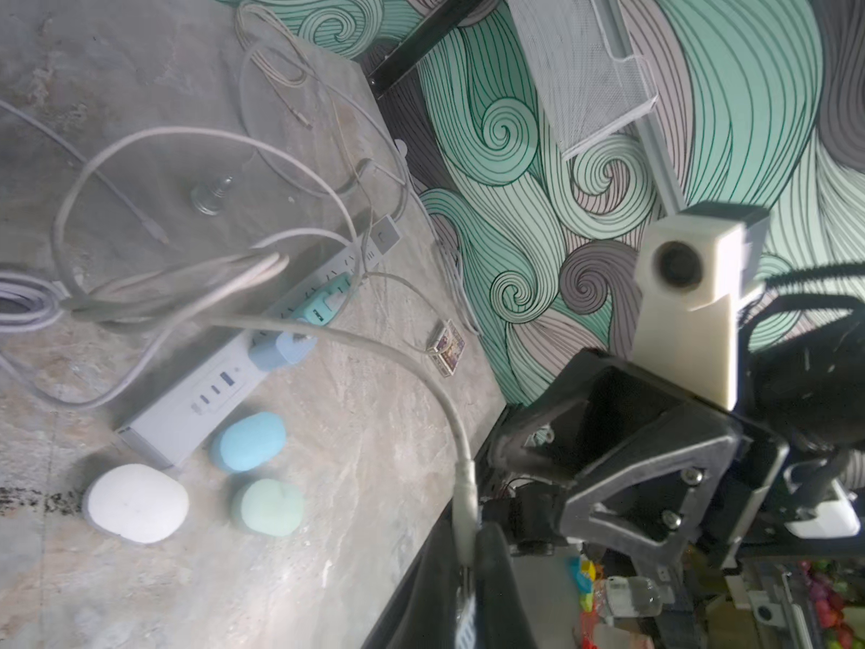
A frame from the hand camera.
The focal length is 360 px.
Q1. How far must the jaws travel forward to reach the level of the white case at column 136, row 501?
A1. 0.111 metres or so.

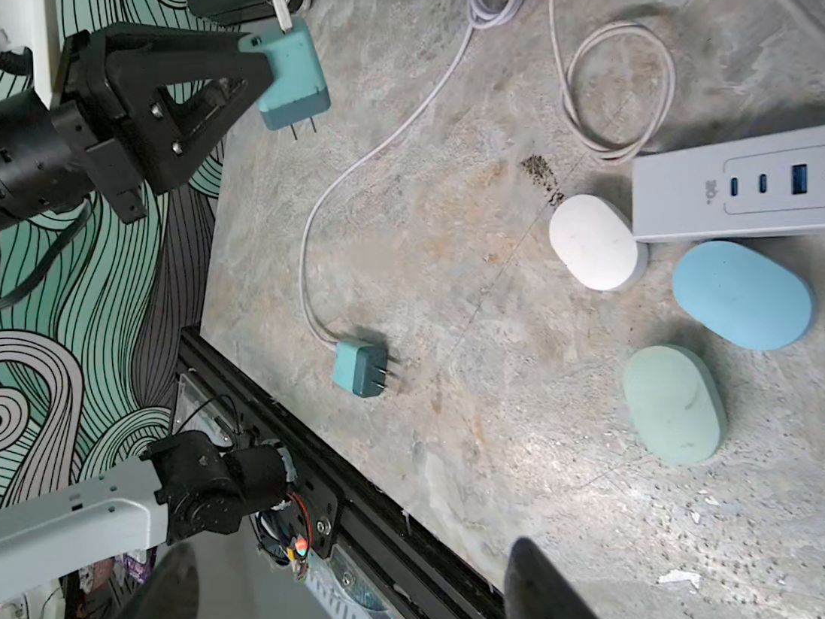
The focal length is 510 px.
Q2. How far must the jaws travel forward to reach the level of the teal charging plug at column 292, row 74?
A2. 0.233 metres or so.

